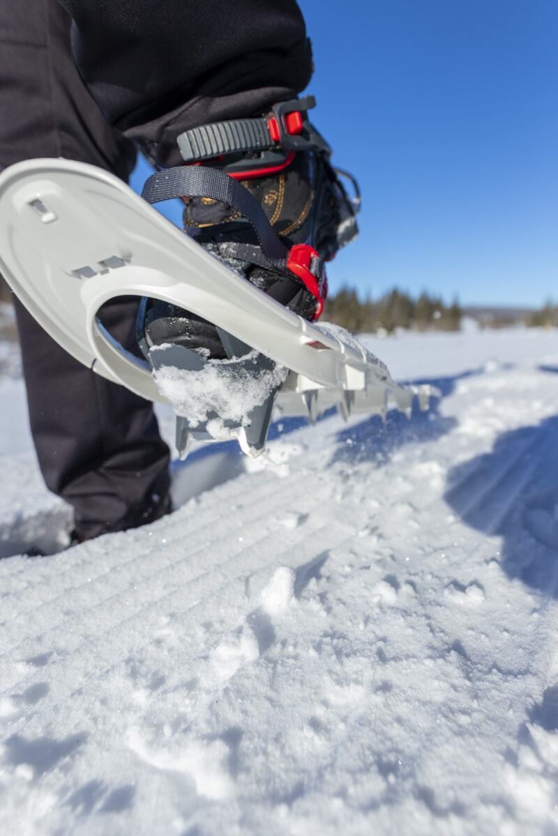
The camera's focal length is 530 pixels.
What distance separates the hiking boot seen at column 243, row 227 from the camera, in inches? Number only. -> 19.1
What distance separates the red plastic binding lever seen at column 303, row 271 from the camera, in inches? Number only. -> 18.9
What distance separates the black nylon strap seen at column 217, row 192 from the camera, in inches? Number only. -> 16.1
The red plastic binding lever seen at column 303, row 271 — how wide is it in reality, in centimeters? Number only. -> 2.7
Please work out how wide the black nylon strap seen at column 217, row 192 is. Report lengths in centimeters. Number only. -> 2.0
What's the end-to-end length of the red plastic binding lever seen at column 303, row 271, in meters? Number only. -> 0.067
